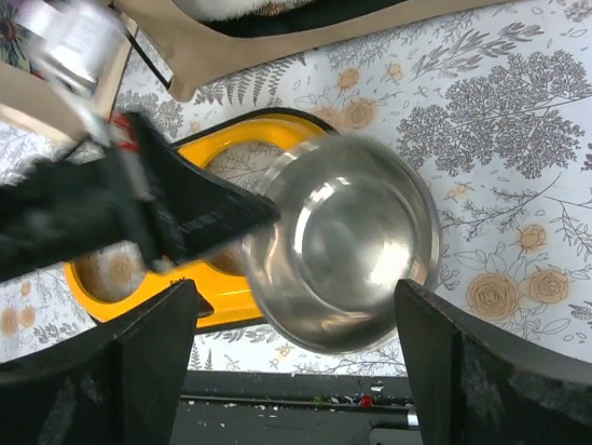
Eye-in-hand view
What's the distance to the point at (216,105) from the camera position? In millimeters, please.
Around 479 mm
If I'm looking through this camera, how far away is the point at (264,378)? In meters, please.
Around 0.409 m
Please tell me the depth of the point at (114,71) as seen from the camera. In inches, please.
Around 21.2 in
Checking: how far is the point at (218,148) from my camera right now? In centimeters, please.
Around 41.4 cm
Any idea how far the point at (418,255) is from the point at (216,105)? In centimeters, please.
Around 31.9 cm
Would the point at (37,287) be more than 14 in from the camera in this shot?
Yes
